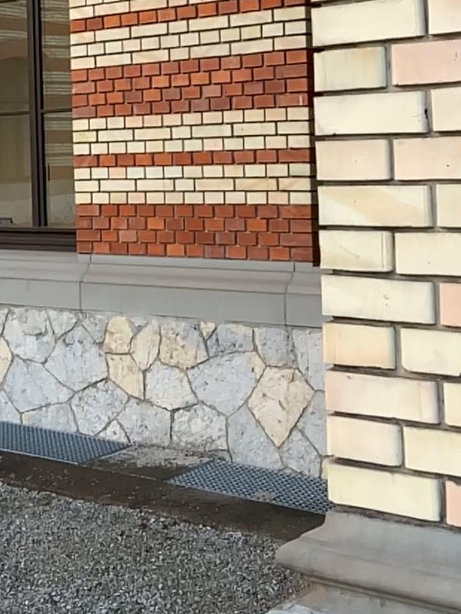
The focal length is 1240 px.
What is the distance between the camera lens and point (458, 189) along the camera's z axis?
5.88 feet

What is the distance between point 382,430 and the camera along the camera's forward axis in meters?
1.91

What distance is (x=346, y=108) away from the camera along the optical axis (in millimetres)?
1875

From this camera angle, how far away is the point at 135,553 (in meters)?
4.97

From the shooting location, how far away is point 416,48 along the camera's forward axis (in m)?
1.79

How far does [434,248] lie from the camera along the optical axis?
5.98 ft

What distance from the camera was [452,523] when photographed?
1863 millimetres
